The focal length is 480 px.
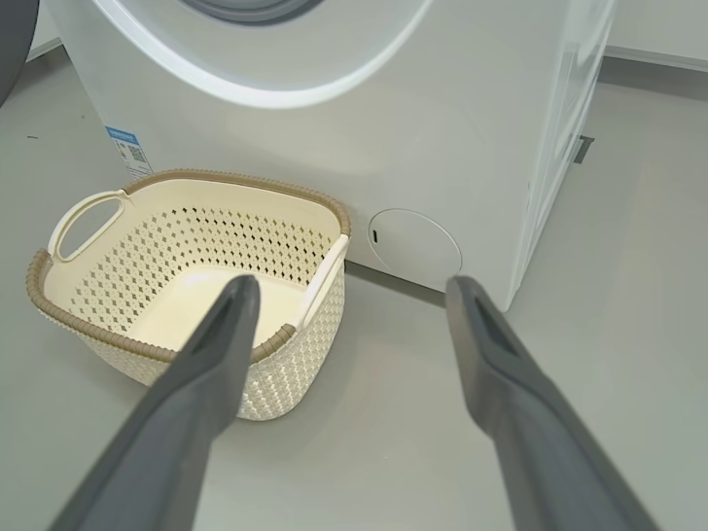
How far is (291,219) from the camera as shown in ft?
1.79

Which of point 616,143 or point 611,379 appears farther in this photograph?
point 616,143

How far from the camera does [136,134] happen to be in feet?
2.07

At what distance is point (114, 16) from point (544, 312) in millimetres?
584

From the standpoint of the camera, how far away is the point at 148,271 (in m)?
0.58

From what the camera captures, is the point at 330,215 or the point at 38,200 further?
the point at 38,200

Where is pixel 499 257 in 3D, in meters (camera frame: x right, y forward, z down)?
(0.144, 0.490, -0.009)

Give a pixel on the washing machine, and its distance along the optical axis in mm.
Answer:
[392,121], 436 mm

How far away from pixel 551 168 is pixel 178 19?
41.3 cm

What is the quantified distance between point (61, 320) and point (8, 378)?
23.2 centimetres

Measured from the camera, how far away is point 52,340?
23.11 inches

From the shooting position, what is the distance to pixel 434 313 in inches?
22.76

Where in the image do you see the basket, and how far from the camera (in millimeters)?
(295,364), 420 millimeters

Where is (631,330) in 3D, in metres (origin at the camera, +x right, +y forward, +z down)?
(0.311, 0.550, 0.072)

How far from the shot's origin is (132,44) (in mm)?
525

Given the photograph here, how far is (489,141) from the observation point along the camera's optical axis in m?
0.41

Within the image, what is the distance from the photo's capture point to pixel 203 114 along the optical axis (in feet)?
1.77

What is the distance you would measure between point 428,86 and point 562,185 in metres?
0.43

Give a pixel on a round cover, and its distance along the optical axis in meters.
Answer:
[412,247], 0.535 meters

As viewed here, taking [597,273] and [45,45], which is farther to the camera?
[45,45]
